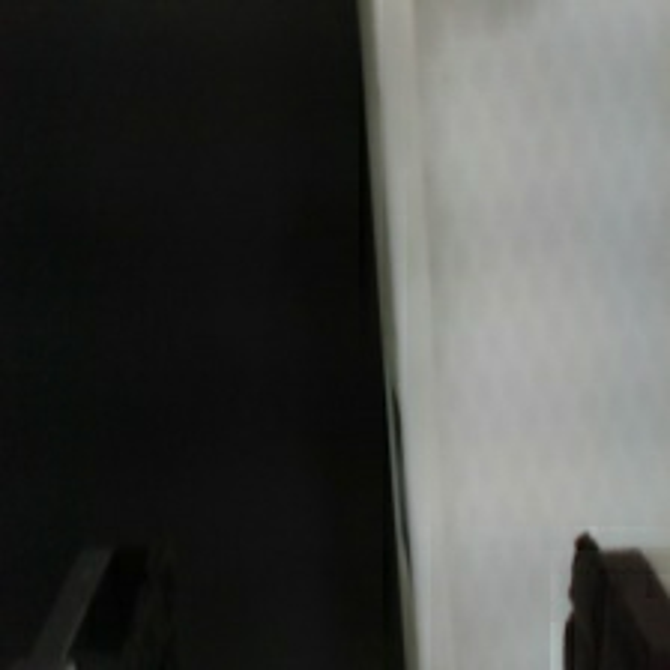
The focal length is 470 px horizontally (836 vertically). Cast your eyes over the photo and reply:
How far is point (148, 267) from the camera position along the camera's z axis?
0.113 metres

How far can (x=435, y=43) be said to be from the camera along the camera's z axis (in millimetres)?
107

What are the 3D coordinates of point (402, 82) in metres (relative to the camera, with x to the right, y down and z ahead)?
(0.014, -0.032, 0.107)

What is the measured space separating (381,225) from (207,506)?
0.059 meters

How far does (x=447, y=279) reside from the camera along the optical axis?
0.371ft

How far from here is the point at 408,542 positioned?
0.393 ft

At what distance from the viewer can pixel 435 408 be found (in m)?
0.116

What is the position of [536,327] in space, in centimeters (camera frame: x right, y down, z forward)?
(4.8, 0.0, 11.5)

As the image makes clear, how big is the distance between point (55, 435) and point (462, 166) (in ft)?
0.346

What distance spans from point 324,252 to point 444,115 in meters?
0.033

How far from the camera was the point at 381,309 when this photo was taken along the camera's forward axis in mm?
115

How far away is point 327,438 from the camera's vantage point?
0.389 feet

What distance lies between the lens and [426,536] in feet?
0.393

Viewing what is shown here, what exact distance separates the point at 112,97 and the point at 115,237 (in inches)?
0.71

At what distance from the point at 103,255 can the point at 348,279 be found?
5.9 centimetres

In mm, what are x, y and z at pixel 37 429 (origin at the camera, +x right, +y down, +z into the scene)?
(-75, 14, 117)

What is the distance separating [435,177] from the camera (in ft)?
0.363
